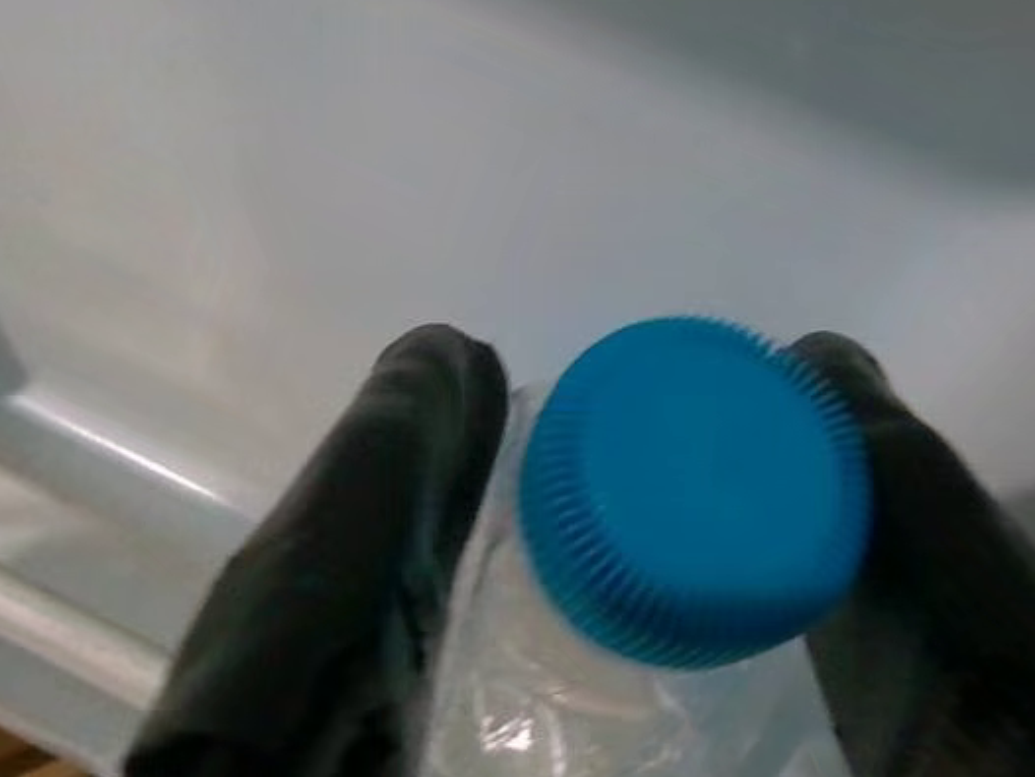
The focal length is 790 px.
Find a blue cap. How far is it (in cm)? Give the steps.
Pixel: (697, 490)
Edge pixels: (694, 319), (694, 667)
Size in the image = 667 - 319 = 348 px
True size ~ 3.0 cm
Distance = focal length * true size / size in the image = 790 * 3.0 / 348 = 6.8 cm
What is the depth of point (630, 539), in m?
0.065
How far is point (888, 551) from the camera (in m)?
0.067
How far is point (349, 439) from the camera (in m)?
0.074
